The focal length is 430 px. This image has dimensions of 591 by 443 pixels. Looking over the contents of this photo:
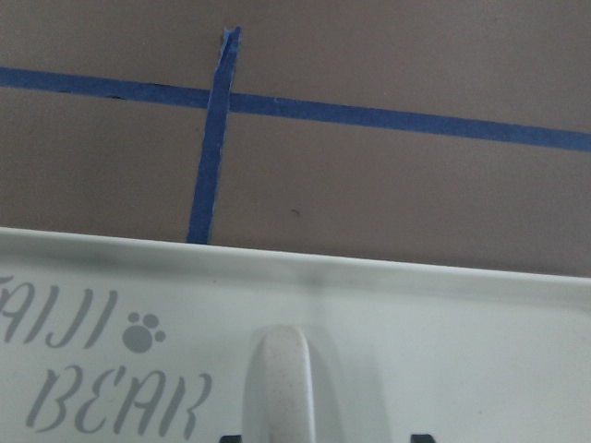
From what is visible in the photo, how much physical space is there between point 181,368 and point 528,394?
14.0 cm

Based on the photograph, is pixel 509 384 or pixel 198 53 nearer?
pixel 509 384

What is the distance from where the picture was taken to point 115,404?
16.3 cm

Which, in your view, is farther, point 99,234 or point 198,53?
point 198,53

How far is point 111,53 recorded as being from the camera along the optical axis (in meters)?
0.21

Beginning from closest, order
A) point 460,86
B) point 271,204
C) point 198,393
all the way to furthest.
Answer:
point 198,393 → point 271,204 → point 460,86

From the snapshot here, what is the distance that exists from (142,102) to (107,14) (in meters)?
0.05

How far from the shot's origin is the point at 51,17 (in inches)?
8.22

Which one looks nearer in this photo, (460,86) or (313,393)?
(313,393)

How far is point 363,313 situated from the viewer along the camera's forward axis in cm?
17.8

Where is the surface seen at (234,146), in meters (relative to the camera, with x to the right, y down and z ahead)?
(-0.028, -0.036, 0.197)

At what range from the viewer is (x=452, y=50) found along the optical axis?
21.8 centimetres

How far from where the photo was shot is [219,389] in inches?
6.59

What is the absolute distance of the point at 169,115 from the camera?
7.83 inches

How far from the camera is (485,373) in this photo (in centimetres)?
17.5

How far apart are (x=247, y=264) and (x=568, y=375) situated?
14.0 centimetres

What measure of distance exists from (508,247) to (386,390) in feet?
0.28

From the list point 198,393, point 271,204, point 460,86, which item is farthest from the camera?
point 460,86

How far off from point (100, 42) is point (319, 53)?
106 millimetres

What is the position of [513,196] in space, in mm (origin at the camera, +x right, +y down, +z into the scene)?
(101, -13, 199)

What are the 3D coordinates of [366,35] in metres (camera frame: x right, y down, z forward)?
(0.035, -0.095, 0.217)

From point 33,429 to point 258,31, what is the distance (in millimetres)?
197

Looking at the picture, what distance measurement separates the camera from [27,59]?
0.20 meters
